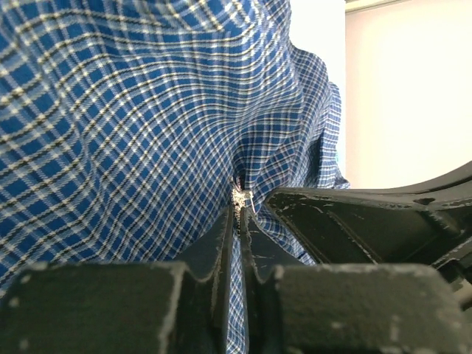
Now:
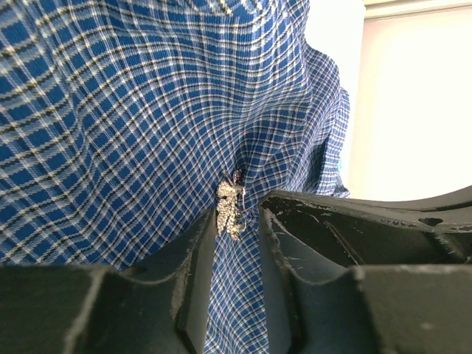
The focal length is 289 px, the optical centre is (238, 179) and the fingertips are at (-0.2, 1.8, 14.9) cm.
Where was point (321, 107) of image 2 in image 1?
[314, 104]
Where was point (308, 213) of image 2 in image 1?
[312, 205]
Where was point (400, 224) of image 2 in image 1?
[396, 206]
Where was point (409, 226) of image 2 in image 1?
[405, 207]
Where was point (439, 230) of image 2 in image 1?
[432, 208]
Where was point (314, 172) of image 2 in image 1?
[313, 168]
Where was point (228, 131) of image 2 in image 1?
[225, 137]
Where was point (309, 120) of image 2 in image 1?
[304, 119]
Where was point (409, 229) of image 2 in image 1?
[405, 210]
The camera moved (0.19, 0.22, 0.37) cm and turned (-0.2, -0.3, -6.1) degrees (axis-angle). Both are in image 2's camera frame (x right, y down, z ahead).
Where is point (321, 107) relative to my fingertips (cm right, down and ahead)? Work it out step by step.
Match in image 1: (314, 104)
Lens distortion: small
Corrected for the turn = (314, 104) rotated by (0.2, 0.3, 6.1) degrees = (323, 111)
Disparity in y = 111 − 107 = 4 px, too small to triangulate
Depth ≈ 22.8 cm
Right of the camera = (x − centre x) × depth ÷ focal length = (321 − 238) × 22.8 ÷ 289 = 6.5 cm
Down from the camera = (y − centre y) × depth ÷ focal length = (107 − 179) × 22.8 ÷ 289 = -5.7 cm
Offset = (right, down, depth) − fingertips = (6.5, -5.7, 22.8) − (-0.2, 1.8, 14.9) = (6.7, -7.5, 7.9) cm
Between the fingers? no
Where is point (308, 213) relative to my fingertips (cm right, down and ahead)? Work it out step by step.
Match in image 1: (312, 205)
Lens distortion: small
Corrected for the turn = (312, 205) rotated by (0.2, 0.3, 6.1) degrees = (310, 212)
Disparity in x = 310 − 308 = 2 px, too small to triangulate
Depth ≈ 15.6 cm
Right of the camera = (x − centre x) × depth ÷ focal length = (308 − 238) × 15.6 ÷ 289 = 3.8 cm
Down from the camera = (y − centre y) × depth ÷ focal length = (213 − 179) × 15.6 ÷ 289 = 1.8 cm
Offset = (right, down, depth) − fingertips = (3.8, 1.8, 15.6) − (-0.2, 1.8, 14.9) = (4.0, 0.0, 0.7) cm
Between the fingers? maybe
